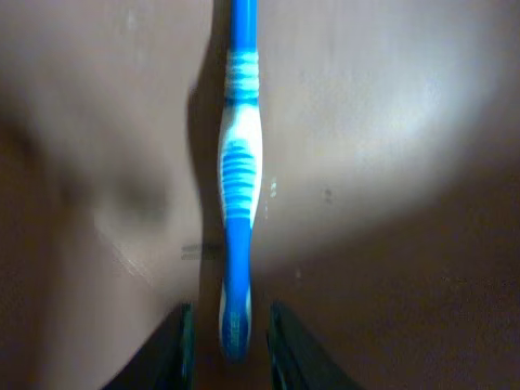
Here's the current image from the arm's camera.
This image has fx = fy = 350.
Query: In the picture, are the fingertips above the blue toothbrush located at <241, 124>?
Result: No.
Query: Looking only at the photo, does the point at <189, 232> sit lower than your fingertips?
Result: No.
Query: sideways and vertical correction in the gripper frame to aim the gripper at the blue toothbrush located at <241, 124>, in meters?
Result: Right 0.003 m, up 0.047 m.
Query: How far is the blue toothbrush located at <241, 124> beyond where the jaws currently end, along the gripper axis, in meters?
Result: Roughly 0.025 m.
